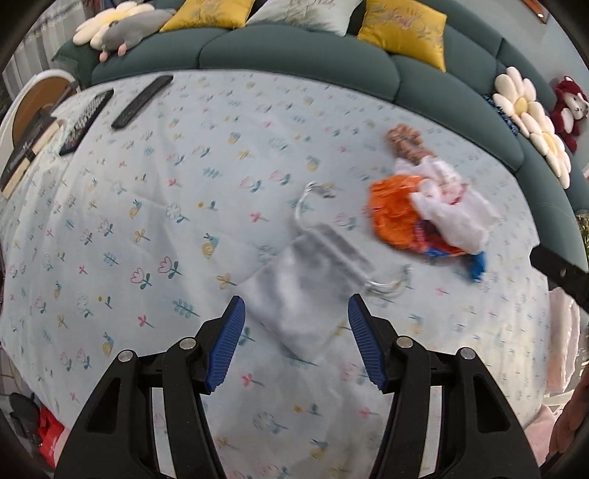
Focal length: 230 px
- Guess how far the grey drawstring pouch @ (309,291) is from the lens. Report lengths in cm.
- That's 17.6cm.
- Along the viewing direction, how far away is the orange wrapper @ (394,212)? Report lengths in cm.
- The orange wrapper @ (394,212) sits about 20.6cm away.
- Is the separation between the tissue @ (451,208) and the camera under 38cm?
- Yes
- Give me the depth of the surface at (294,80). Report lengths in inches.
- That's 12.5in.
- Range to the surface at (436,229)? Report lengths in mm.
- Approximately 202mm.
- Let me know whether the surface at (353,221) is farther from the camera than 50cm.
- No
